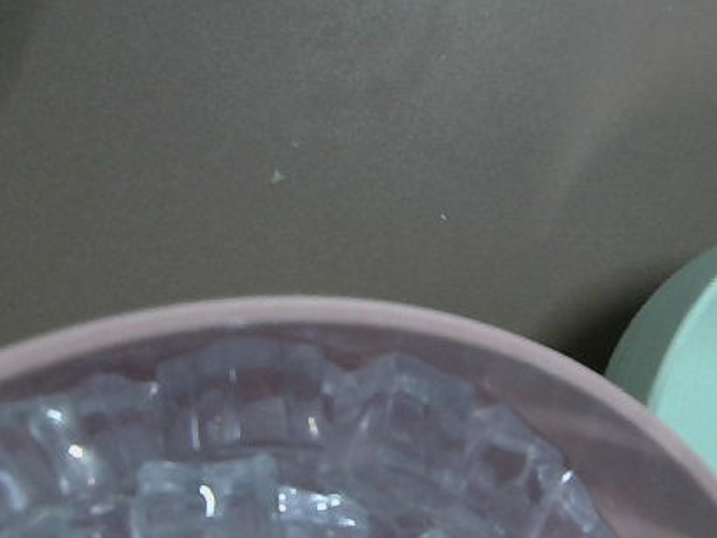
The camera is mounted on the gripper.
Point <589, 111> or point <460, 414>, farther from camera?
point <589, 111>

Distance between point <293, 416> and point <589, 111> please
(in cm)
approximately 12.2cm

What's the range from the camera to point <603, 127>, in cm?
approximately 23.2cm

Need depth of point <237, 155> from the camera. (in cm)
approximately 20.7cm

Let me know the depth of point <293, 416>. (in cm)
approximately 18.8cm

How far away from the viewer does point <39, 258> sit, in cm?
approximately 19.7cm

how far away is point <495, 240> from the camera in this shot
(in cm)
approximately 22.5cm

